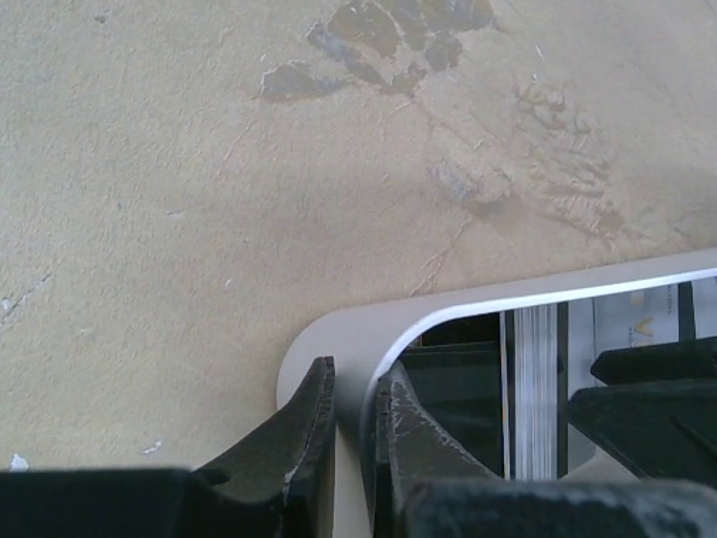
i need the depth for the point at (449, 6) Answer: It's roughly 9.2 inches from the lens.
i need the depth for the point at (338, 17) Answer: It's roughly 8.3 inches from the lens.
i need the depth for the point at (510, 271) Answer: It's roughly 10.0 inches from the lens.
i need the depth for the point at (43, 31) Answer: It's roughly 6.6 inches from the lens.
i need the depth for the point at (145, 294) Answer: It's roughly 7.1 inches from the lens.
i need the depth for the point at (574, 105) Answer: It's roughly 10.6 inches from the lens.
